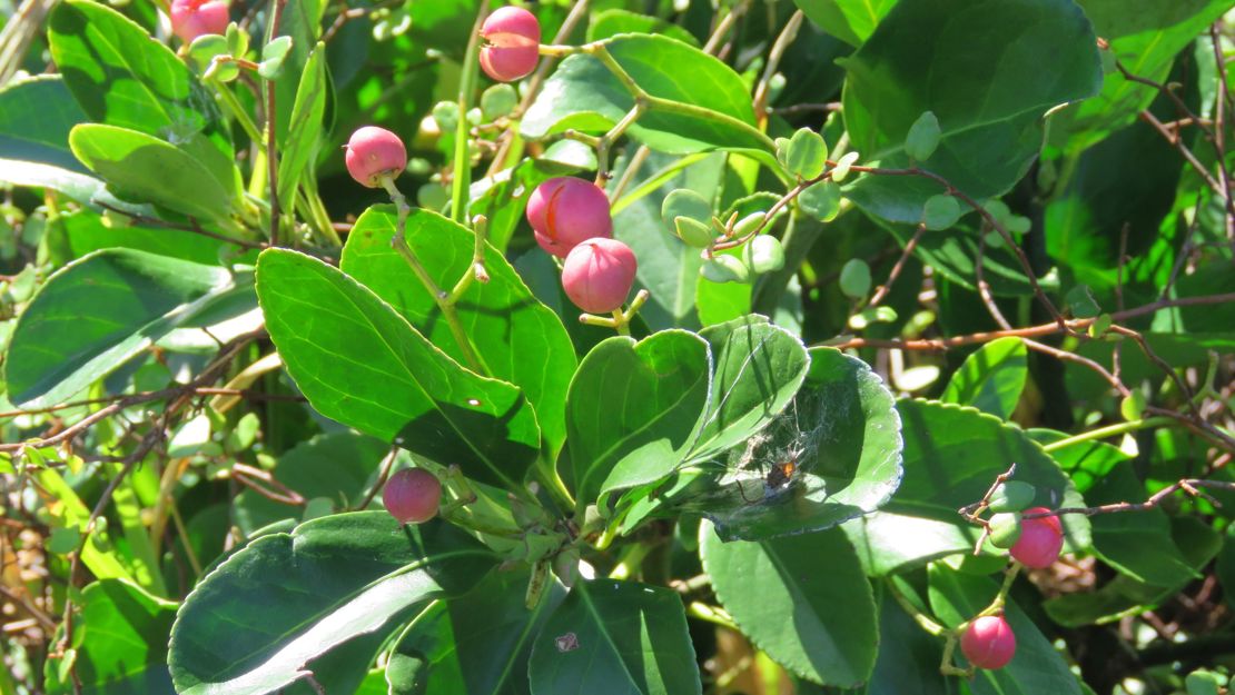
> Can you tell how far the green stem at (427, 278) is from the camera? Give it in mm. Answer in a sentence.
As far as I can tell, the green stem at (427, 278) is 200 millimetres from the camera.
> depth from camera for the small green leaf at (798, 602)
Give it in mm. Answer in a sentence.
As far as I can tell, the small green leaf at (798, 602) is 212 millimetres from the camera.
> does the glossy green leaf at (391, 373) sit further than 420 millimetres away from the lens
nope
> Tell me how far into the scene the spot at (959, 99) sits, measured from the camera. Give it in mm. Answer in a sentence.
The distance from the camera to the spot at (959, 99) is 228 millimetres.
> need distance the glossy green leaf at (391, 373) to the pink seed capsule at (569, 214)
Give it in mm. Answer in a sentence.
The 3D distance between the glossy green leaf at (391, 373) and the pink seed capsule at (569, 214) comes to 27 millimetres.
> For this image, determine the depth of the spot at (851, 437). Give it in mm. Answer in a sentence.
Measured from the camera, the spot at (851, 437) is 198 millimetres away.
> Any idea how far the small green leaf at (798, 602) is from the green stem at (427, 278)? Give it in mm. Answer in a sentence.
Taking depth into account, the small green leaf at (798, 602) and the green stem at (427, 278) are 58 millimetres apart.
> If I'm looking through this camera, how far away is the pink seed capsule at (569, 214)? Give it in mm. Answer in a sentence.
Looking through the camera, the pink seed capsule at (569, 214) is about 205 millimetres away.
